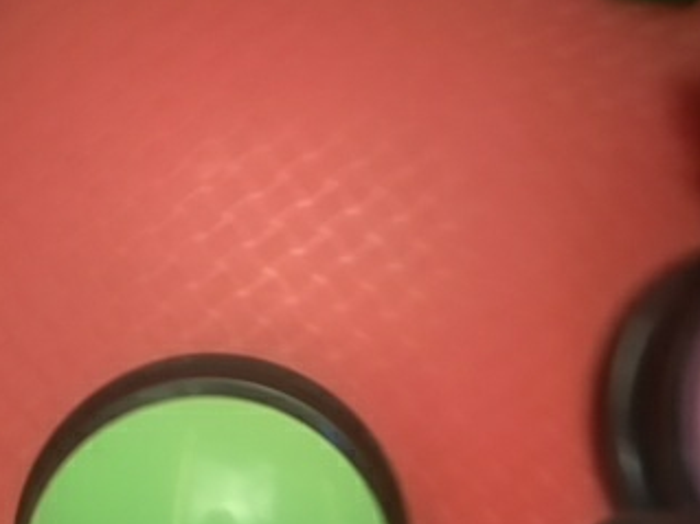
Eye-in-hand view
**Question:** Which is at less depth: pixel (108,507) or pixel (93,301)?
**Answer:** pixel (108,507)

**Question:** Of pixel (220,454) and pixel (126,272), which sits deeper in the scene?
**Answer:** pixel (126,272)

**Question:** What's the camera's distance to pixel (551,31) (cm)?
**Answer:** 19.9

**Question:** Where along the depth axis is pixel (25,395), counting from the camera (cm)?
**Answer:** 16.3

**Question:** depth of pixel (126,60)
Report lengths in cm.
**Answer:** 18.3

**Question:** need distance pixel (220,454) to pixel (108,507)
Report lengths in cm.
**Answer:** 2.3

